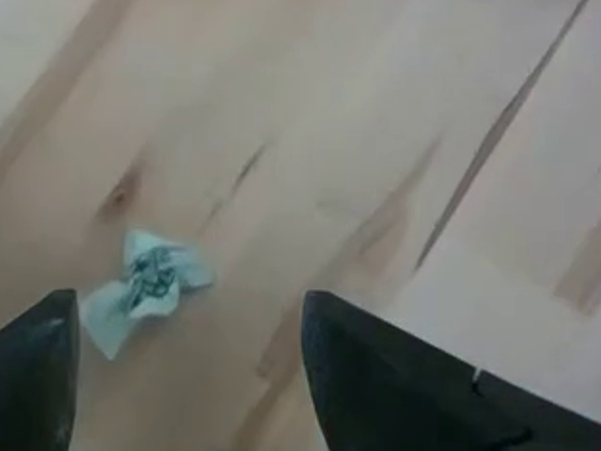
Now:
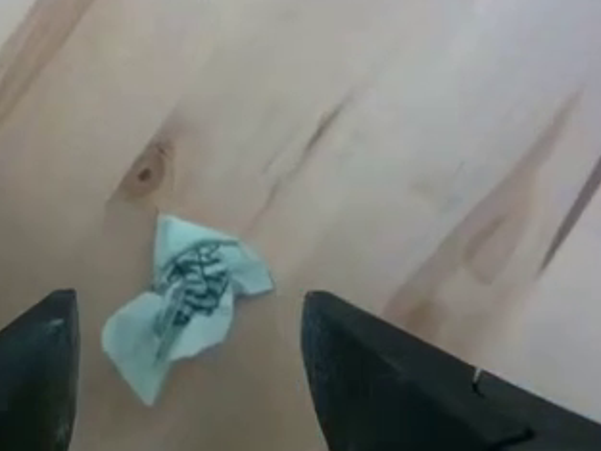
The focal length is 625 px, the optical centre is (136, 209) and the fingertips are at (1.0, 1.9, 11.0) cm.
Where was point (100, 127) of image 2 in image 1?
[86, 165]
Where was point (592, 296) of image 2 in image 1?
[456, 285]
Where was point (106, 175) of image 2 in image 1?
[91, 199]
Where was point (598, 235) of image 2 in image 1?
[460, 239]
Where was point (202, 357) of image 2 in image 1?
[158, 336]
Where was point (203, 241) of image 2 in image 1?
[158, 247]
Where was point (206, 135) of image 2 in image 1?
[164, 169]
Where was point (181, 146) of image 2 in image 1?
[146, 178]
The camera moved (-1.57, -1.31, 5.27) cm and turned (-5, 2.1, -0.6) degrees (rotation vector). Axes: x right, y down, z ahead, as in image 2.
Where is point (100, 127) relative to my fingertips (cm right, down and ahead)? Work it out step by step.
Match in image 1: (86, 165)
Lens distortion: small
Corrected for the turn = (86, 165) rotated by (5, -2.1, 0.6) degrees = (63, 109)
Disparity in x = 63 - 100 = -37 px
Pixels from centre = 63 - 136 = -73 px
Depth = (focal length * move right - pixels from centre * move ahead) / disparity = (625 * (-1.57) - (-73) * 5.27) / (-37) = (-981.25 - (-384.71)) / (-37) = -596.54 / (-37) = 16.1 cm
Right of the camera = (x - centre x) * depth / focal length = (100 - 136) * 16.1 / 625 = -0.9 cm
Down from the camera = (y - centre y) * depth / focal length = (127 - 209) * 16.1 / 625 = -2.1 cm
Offset = (right, down, depth) - fingertips = (-0.9, -2.1, 16.1) - (1.0, 1.9, 11.0) = (-1.9, -4.0, 5.1) cm
Is that point where the fingertips would close? no
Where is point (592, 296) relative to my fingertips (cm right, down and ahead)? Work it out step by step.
Match in image 1: (456, 285)
Lens distortion: small
Corrected for the turn = (456, 285) rotated by (5, -2.1, 0.6) degrees = (425, 232)
Disparity in x = 425 - 592 = -167 px
Pixels from centre = 425 - 136 = 289 px
Depth = (focal length * move right - pixels from centre * move ahead) / disparity = (625 * (-1.57) - 289 * 5.27) / (-167) = (-981.25 - 1523.03) / (-167) = -2504.28 / (-167) = 15.0 cm
Right of the camera ~ 11.1 cm
Down from the camera ~ 2.1 cm
Offset = (right, down, depth) - fingertips = (11.1, 2.1, 15.0) - (1.0, 1.9, 11.0) = (10.1, 0.2, 4.0) cm
Is that point where the fingertips would close? no
